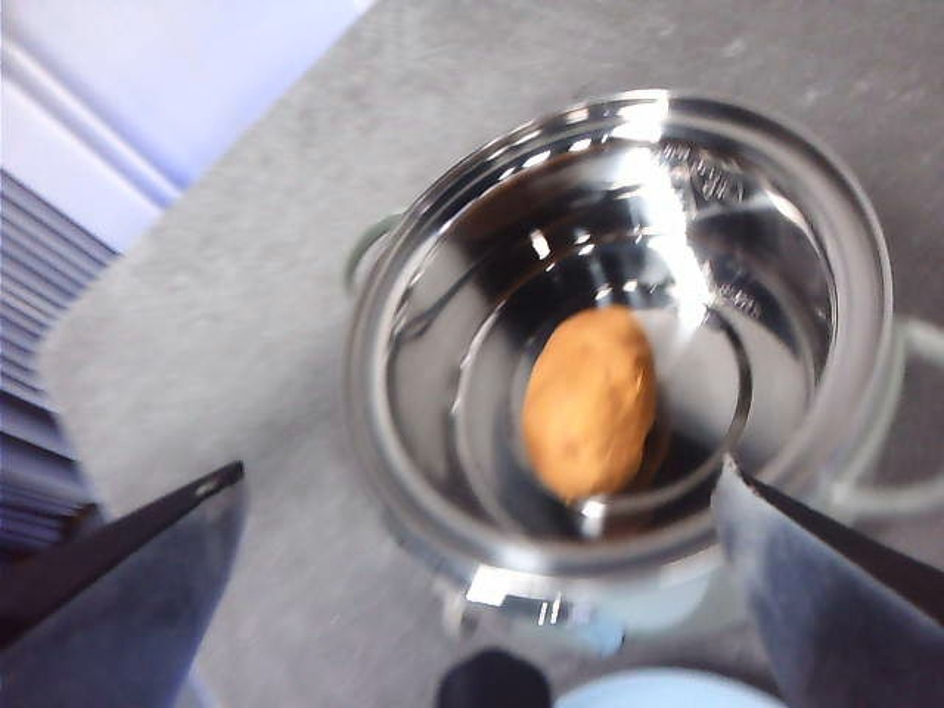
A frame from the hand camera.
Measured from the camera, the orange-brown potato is 29.8 cm away.
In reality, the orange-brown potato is 6.1 cm wide.
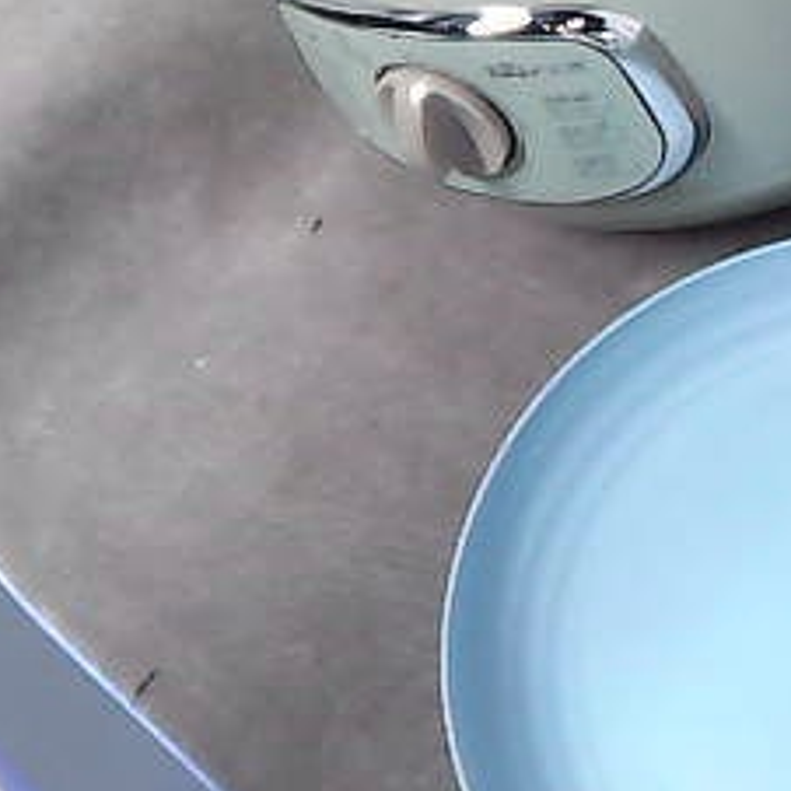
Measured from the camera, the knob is 40.2 cm away.
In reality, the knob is 3.7 cm wide.
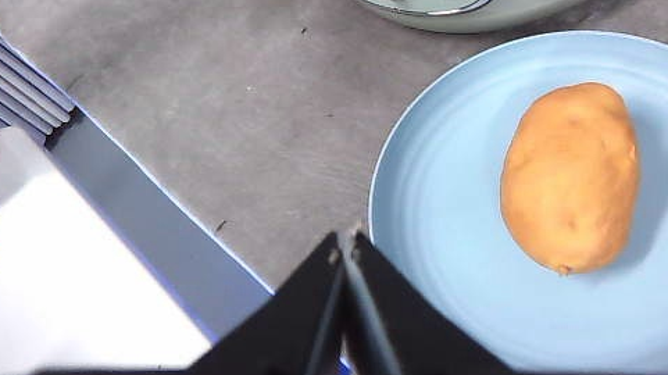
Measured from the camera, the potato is 27.8 cm away.
